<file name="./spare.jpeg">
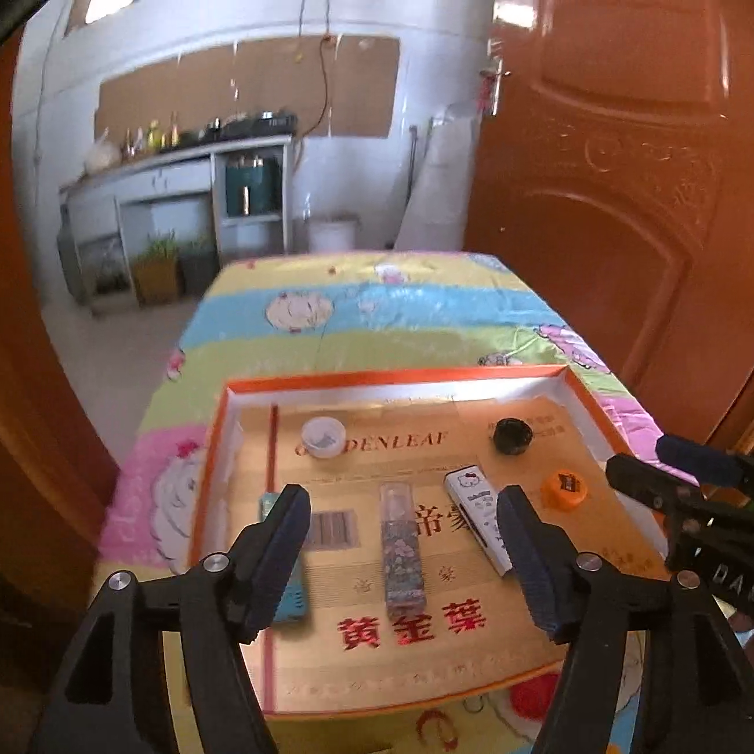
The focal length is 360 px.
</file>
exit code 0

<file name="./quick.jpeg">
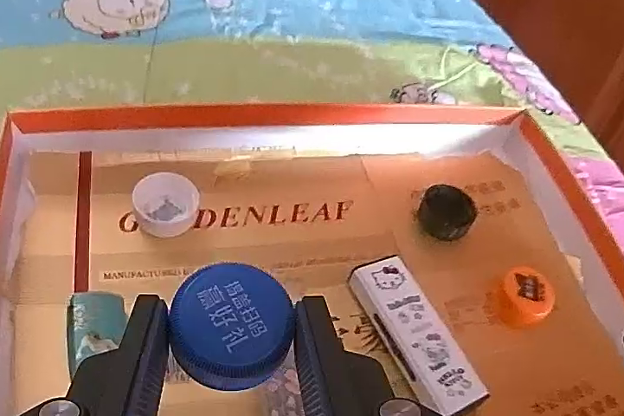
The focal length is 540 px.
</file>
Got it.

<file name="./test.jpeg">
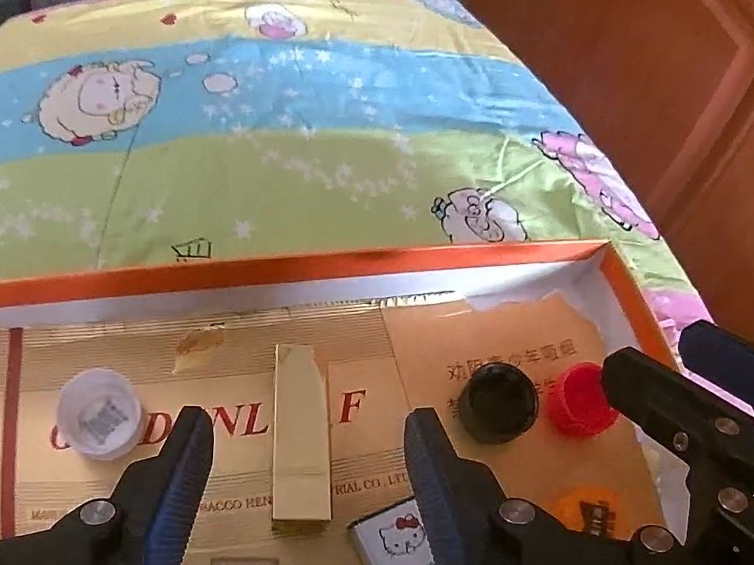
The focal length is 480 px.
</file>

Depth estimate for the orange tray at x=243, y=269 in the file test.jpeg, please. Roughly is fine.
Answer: 17 centimeters
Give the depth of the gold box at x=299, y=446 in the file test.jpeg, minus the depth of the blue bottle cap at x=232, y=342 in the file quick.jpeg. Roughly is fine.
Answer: 3 centimeters
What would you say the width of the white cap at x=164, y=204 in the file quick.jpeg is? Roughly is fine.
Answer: 3 centimeters
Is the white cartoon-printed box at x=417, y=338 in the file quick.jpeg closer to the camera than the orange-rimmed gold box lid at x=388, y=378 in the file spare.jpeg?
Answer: yes
